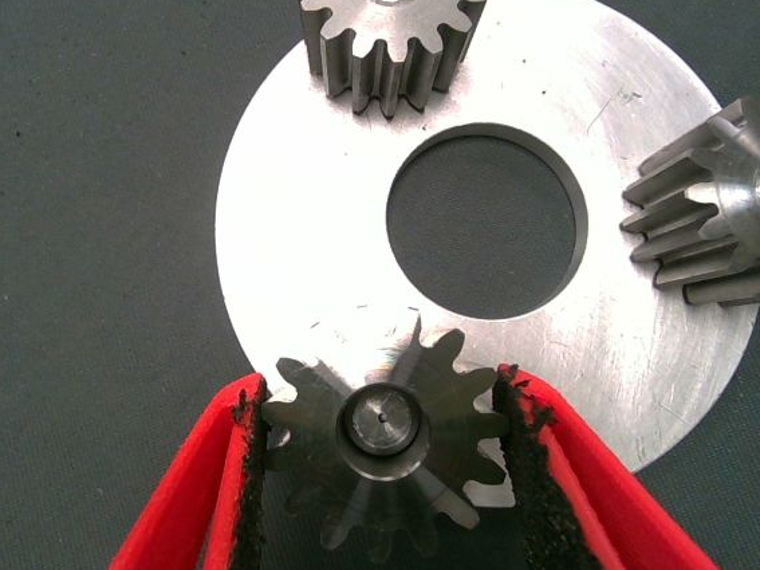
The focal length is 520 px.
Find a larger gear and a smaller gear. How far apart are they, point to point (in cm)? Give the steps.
Larger gear: at (392, 11), depth ≈ 11.3 cm
Smaller gear: at (696, 188), depth ≈ 10.4 cm
Difference in the image plane ≈ 7.3 cm
Depth difference = 11.3 - 10.4 = 0.9 cm
Distance = √(difference in the image plane² + depth difference²) = √(7.3² + 0.9²) = 7.4 cm
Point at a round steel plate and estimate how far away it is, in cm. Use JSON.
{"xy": [562, 75], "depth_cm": 13.8}
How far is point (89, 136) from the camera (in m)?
0.144
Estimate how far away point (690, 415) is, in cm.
12.3
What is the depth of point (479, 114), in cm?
13.7
